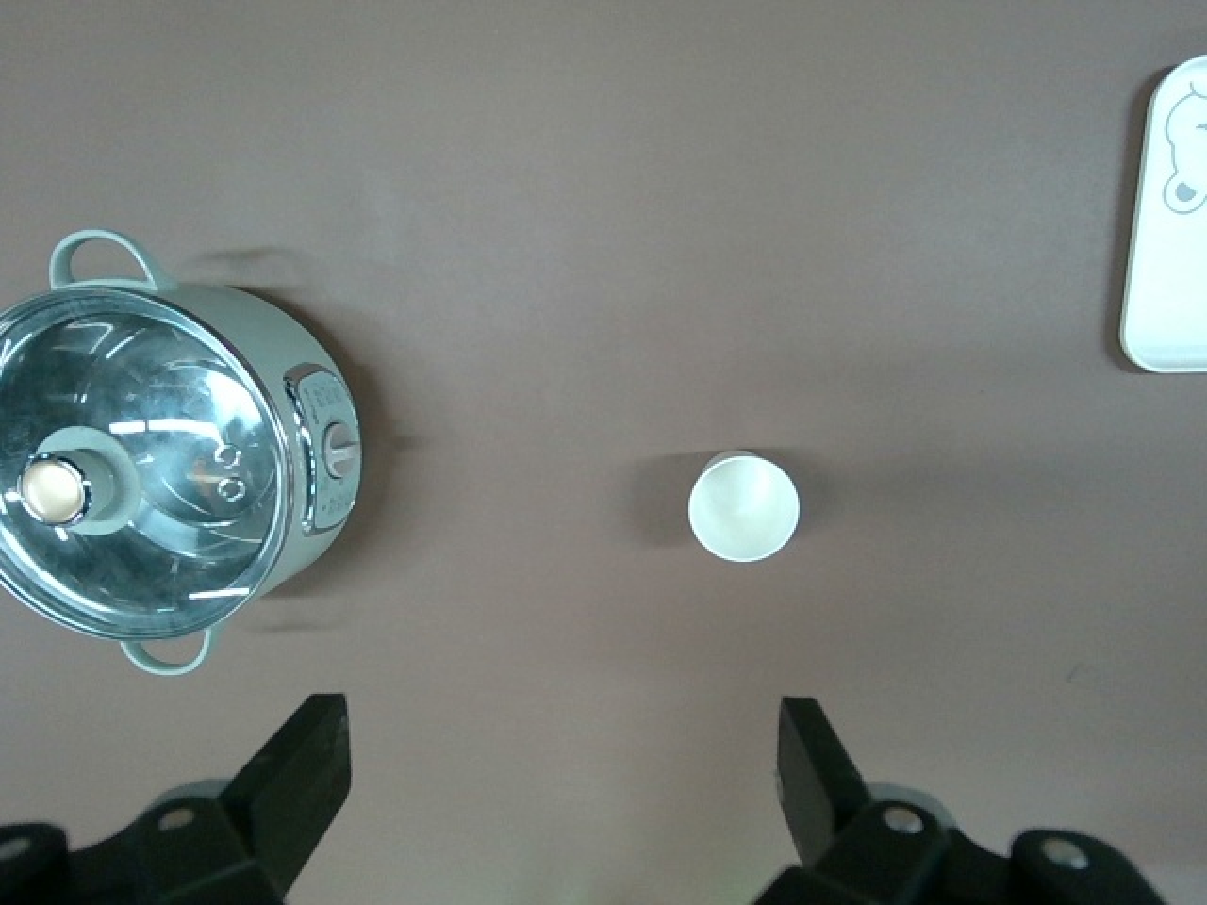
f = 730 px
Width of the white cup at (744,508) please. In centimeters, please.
7.5 centimeters

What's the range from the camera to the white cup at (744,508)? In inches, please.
20.6 inches

